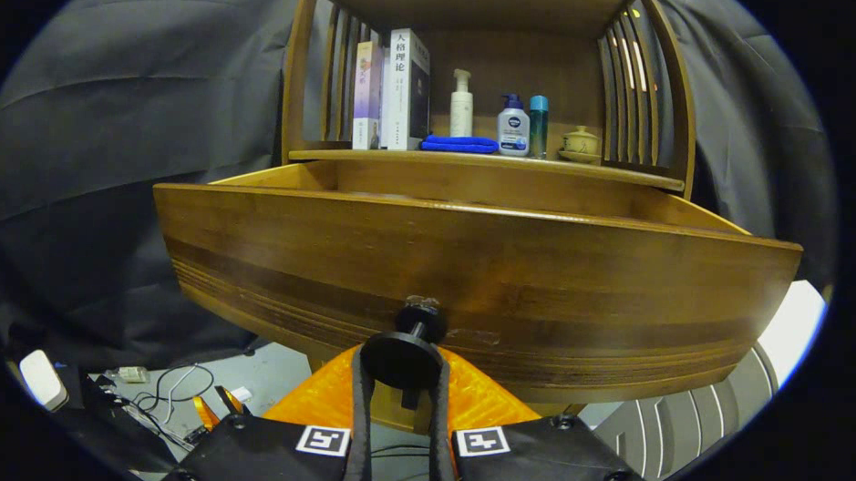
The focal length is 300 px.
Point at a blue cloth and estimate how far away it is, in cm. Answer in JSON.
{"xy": [446, 144], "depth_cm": 49.1}
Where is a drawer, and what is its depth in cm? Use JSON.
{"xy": [555, 328], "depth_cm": 14.8}
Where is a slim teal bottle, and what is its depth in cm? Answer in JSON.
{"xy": [539, 103], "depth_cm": 47.1}
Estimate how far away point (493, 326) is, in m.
0.16
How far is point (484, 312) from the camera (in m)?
0.16
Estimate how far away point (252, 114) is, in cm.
82.1
